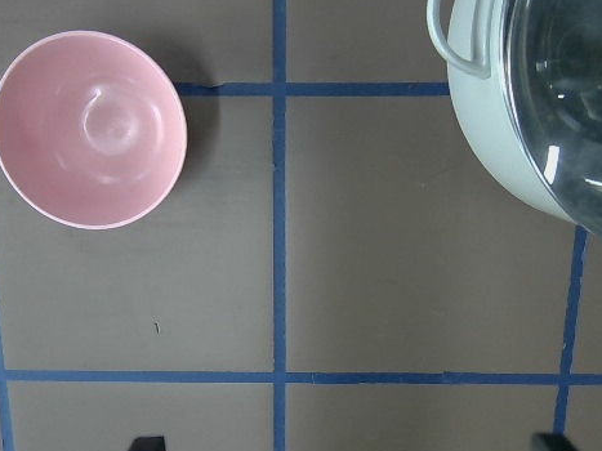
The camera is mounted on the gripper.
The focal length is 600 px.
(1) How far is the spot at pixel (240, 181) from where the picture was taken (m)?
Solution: It's roughly 0.469 m from the lens.
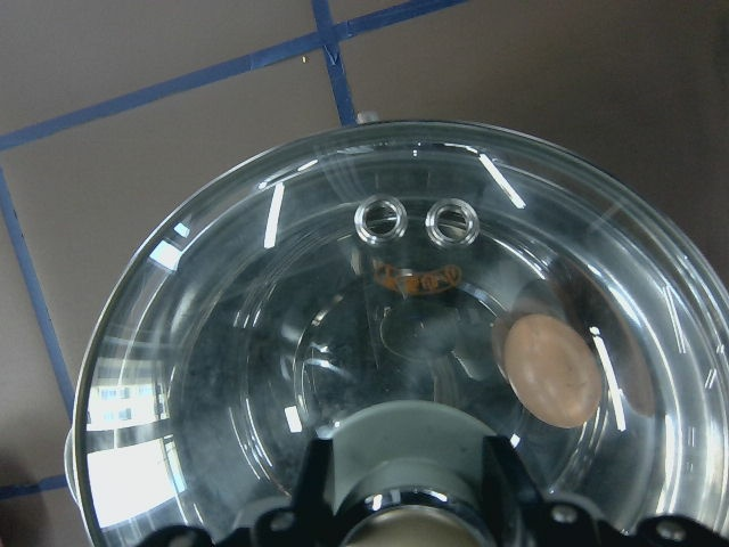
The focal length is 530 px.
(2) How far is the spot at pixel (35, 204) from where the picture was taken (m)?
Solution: It's roughly 0.355 m from the lens.
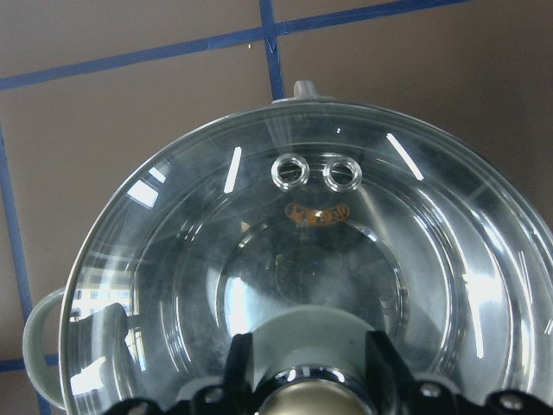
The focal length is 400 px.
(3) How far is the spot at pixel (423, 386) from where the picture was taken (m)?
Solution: It's roughly 0.112 m from the lens.
